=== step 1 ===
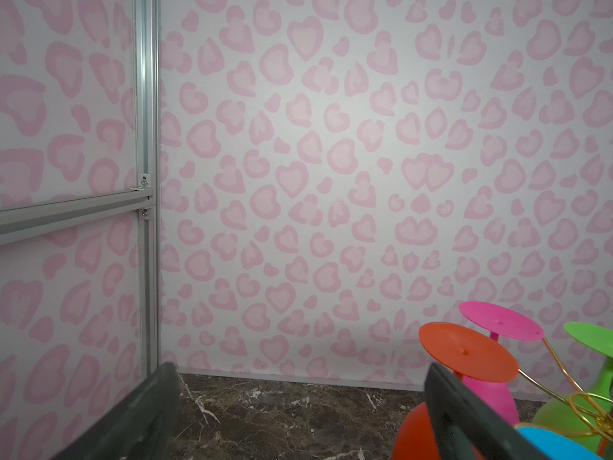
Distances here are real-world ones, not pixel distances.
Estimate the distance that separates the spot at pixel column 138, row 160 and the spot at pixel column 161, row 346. 41.8 cm
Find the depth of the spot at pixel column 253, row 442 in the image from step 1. 47.4 cm
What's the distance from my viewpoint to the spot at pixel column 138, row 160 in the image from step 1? 50.3 cm
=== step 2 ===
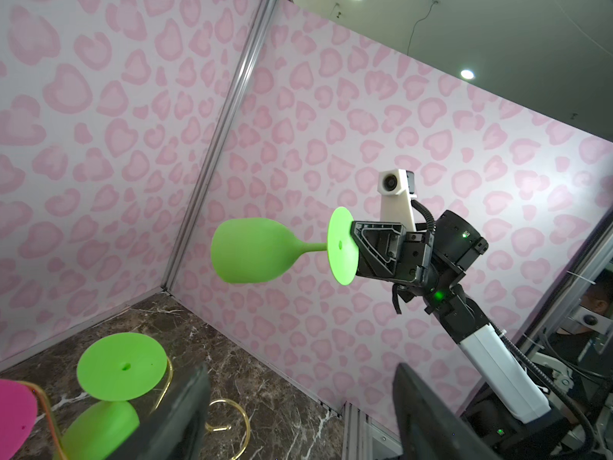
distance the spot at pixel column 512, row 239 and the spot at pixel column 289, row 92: 72.1 cm
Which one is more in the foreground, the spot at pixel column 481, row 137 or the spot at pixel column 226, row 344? The spot at pixel column 481, row 137
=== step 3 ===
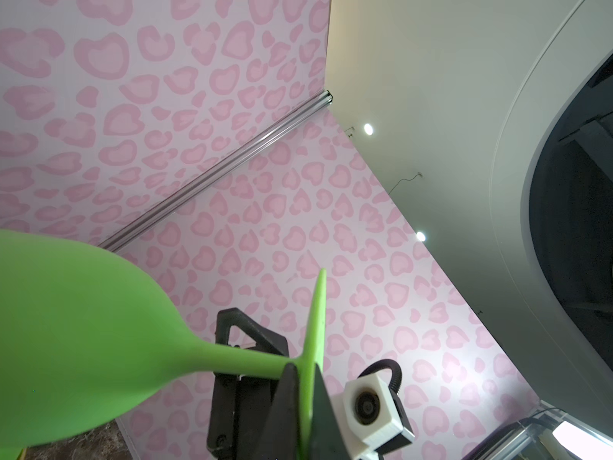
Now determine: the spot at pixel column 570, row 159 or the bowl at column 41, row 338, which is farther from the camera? The spot at pixel column 570, row 159
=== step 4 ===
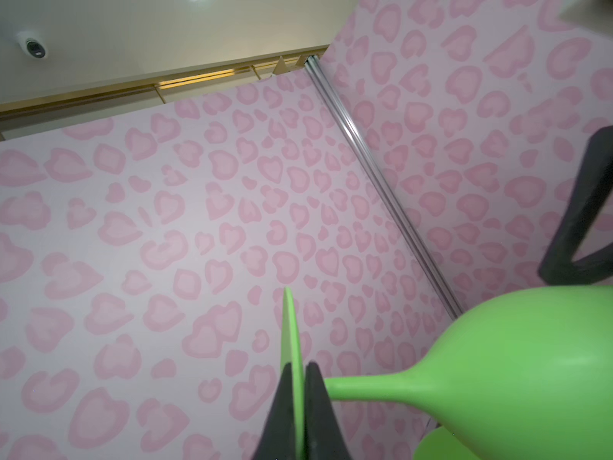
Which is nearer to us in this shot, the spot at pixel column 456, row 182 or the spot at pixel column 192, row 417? The spot at pixel column 192, row 417
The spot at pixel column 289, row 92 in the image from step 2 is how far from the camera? 76.4 cm
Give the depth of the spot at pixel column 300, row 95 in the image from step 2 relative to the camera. 75.9 cm
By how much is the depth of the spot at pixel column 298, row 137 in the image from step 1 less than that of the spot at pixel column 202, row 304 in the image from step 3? 19.4 cm
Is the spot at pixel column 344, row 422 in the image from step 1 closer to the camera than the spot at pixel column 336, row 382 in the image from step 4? No
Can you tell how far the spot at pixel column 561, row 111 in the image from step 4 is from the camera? 50.9 cm
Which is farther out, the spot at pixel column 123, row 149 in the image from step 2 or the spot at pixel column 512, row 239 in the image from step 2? The spot at pixel column 512, row 239 in the image from step 2
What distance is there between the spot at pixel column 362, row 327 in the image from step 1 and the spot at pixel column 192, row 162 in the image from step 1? 54.1 cm
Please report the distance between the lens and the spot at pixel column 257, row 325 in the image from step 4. 52.7 cm
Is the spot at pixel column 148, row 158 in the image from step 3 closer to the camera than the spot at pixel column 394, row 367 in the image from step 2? Yes
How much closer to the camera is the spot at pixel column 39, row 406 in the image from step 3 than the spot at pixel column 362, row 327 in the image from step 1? 56.6 cm
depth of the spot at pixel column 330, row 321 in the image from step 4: 61.4 cm
